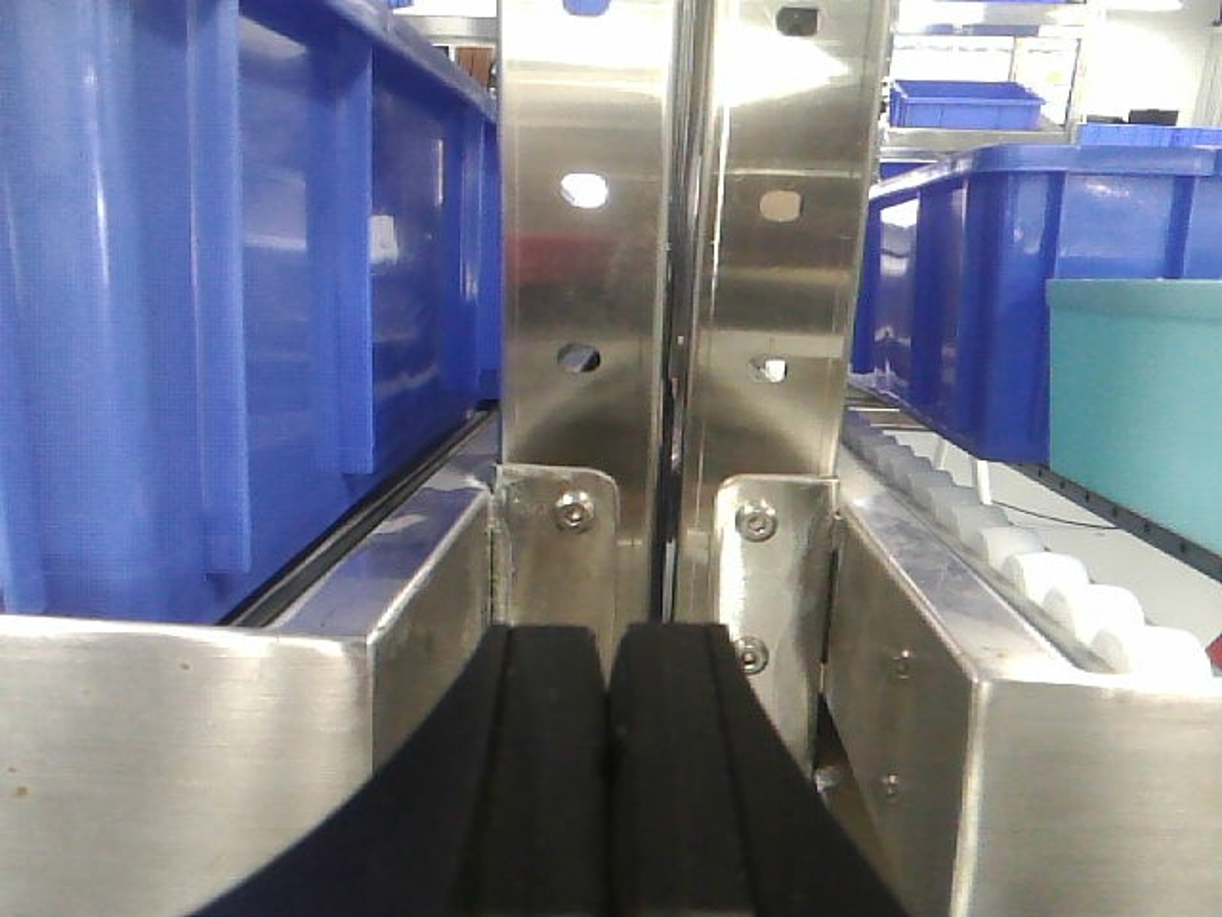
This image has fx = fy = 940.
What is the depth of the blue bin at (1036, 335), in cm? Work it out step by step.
Actual size ≈ 17.4 cm
Opposite edges: (1034, 461), (1041, 146)
Size in the image = sqrt((1041 - 1034)^2 + (461 - 146)^2) = 315 px
Depth = focal length * actual size / size in the image = 940 * 17.4 / 315 = 51.9 cm
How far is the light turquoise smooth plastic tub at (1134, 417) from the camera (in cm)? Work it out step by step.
Actual size ≈ 10.8 cm
Opposite edges: (1134, 281), (1134, 509)
Size in the image = 509 - 281 = 228 px
Depth = focal length * actual size / size in the image = 940 * 10.8 / 228 = 44.5 cm
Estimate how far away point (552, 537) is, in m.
0.275
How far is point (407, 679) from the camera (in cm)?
18.9
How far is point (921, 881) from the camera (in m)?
0.192
